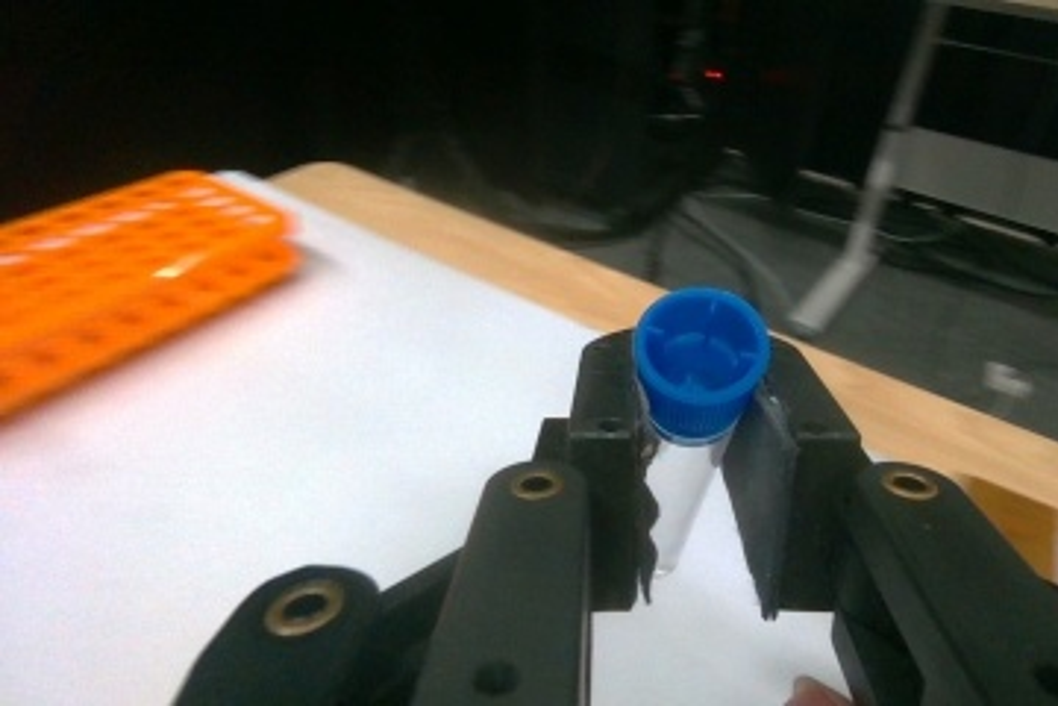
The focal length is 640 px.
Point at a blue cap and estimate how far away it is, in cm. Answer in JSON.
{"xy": [703, 339], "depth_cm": 8.6}
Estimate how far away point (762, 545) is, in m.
0.082
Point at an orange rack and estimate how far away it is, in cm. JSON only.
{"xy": [139, 257], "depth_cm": 38.0}
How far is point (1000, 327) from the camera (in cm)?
154.4
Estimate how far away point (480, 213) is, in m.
1.633
